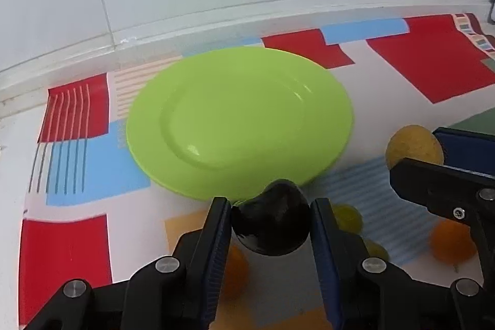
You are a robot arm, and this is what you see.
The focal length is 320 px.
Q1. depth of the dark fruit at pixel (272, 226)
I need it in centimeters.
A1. 10.7 cm

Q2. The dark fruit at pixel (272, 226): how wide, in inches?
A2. 1.2 in

